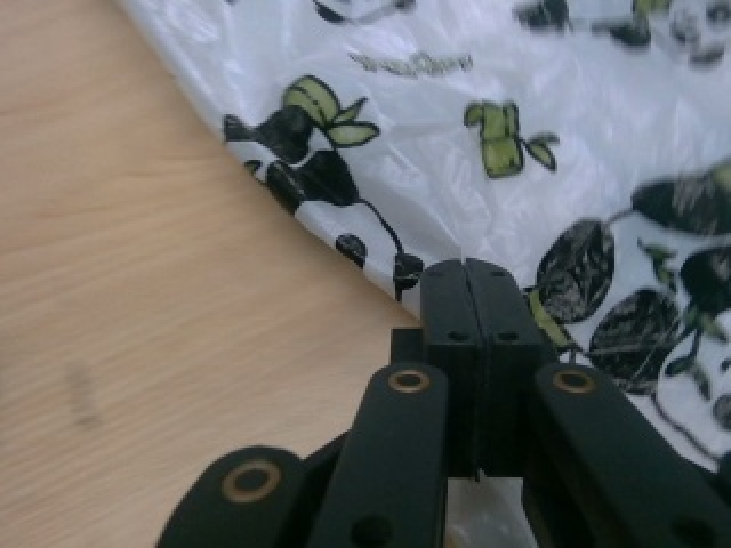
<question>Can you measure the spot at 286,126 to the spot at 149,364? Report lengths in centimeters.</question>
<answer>7.2</answer>
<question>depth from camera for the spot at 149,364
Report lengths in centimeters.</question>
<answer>13.7</answer>
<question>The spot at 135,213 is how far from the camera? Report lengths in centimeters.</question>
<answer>16.3</answer>
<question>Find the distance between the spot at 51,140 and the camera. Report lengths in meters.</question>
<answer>0.185</answer>
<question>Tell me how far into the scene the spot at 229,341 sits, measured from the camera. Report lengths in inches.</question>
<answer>5.4</answer>
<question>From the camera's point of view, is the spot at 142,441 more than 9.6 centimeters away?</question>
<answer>Yes</answer>
